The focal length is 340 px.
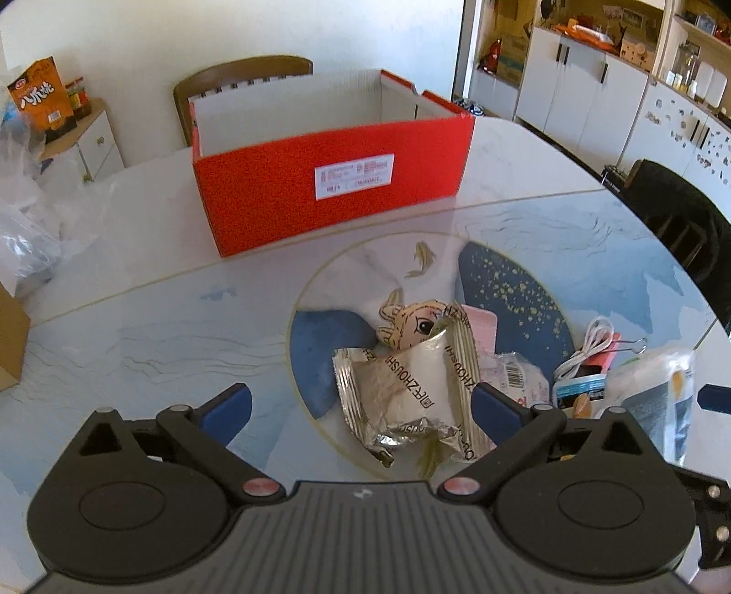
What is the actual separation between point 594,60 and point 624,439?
7.903ft

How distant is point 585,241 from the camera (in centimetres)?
35.6

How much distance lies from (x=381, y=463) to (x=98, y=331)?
279 millimetres

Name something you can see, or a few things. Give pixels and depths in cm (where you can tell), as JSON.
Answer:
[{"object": "pink card", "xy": [480, 325]}, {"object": "cardboard box", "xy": [12, 334]}, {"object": "binder clip", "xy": [633, 345], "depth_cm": 26.1}, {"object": "white cable", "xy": [587, 350]}, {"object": "open red box", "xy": [329, 183], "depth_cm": 30.0}, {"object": "dark chair", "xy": [676, 215]}]

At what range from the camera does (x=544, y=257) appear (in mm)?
331

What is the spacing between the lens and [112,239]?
33.4cm

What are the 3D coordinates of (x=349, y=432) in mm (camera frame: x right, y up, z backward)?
(-8, -85, -217)

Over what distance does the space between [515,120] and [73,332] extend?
2912mm

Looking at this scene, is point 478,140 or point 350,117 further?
point 478,140

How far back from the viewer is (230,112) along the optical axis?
14.81 inches

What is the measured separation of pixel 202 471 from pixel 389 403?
0.137 metres

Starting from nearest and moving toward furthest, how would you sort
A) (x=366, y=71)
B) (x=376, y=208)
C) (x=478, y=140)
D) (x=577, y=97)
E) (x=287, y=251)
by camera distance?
(x=287, y=251)
(x=376, y=208)
(x=366, y=71)
(x=478, y=140)
(x=577, y=97)

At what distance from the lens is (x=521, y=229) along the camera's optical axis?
36.1 cm

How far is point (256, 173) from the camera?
0.852 ft

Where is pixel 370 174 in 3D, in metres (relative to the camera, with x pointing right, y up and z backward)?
(0.009, 0.125, -0.313)

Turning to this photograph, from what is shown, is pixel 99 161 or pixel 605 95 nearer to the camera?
pixel 99 161

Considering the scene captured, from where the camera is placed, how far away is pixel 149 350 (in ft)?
0.811

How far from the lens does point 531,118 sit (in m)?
2.070
